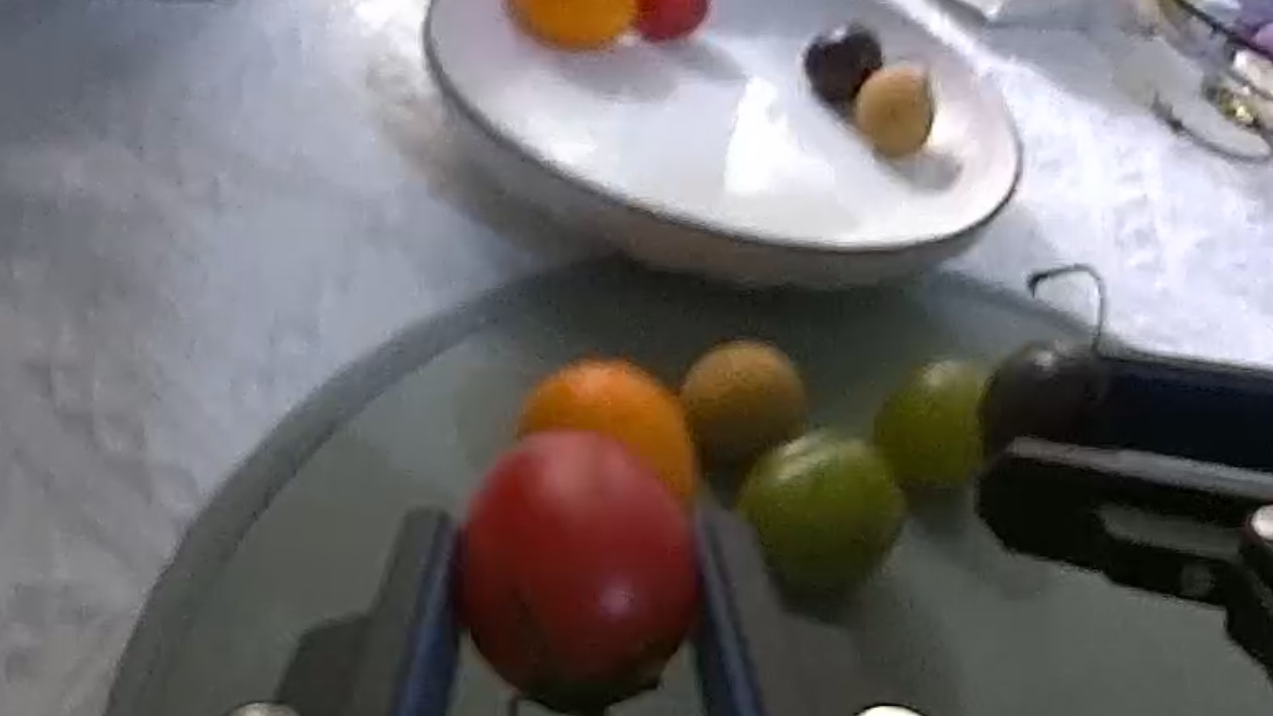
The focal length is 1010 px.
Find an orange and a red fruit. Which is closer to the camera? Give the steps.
Orange: at (615, 400), depth ≈ 17.8 cm
Red fruit: at (578, 580), depth ≈ 10.2 cm
Depths: 10.2 < 17.8
Closer to the camera: red fruit
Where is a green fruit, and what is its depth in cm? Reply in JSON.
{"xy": [824, 506], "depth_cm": 17.7}
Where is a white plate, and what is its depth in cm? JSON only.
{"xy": [698, 155], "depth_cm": 28.3}
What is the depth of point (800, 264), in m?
0.222
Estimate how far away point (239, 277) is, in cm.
22.9
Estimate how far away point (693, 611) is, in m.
0.108
